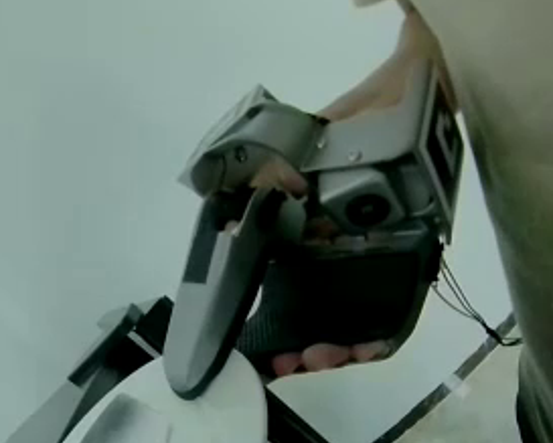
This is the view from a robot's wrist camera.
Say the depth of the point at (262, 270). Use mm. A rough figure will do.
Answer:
152 mm
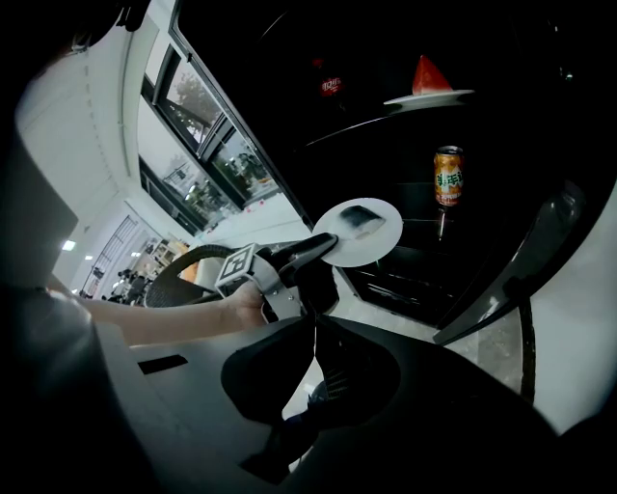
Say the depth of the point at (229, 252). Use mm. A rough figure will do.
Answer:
851 mm
